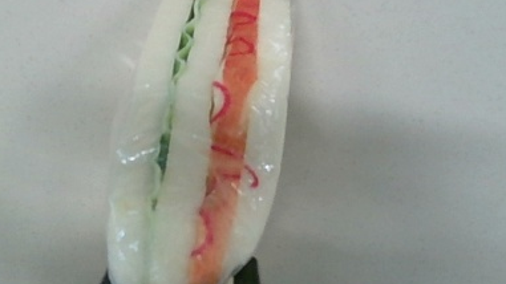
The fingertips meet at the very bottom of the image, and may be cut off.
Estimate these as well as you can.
- Estimate the sideways and vertical offset of the tray at pixel <460, 59> from the gripper's line of sight.
- Right 4.3 inches, up 2.7 inches.
- Before grasping the wrapped sandwich at pixel <202, 166>, what lateral and vertical alignment move is needed?
- Right 0.2 inches, up 1.6 inches.
- What's the approach distance from the fingertips to the tray at pixel <460, 59>?
- 2.3 inches.
